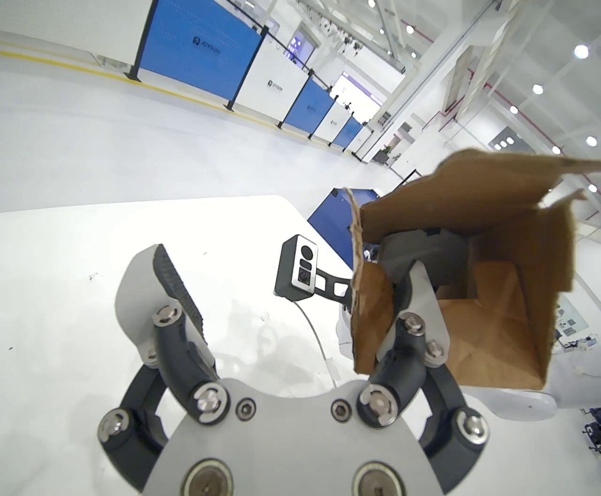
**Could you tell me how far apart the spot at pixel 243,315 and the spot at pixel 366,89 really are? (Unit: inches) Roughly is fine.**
Just about 265 inches.

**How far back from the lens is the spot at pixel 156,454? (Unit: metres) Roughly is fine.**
Around 0.06 metres.

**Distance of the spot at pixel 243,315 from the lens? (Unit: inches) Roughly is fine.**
Roughly 15 inches.

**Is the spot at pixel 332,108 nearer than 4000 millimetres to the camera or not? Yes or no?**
no

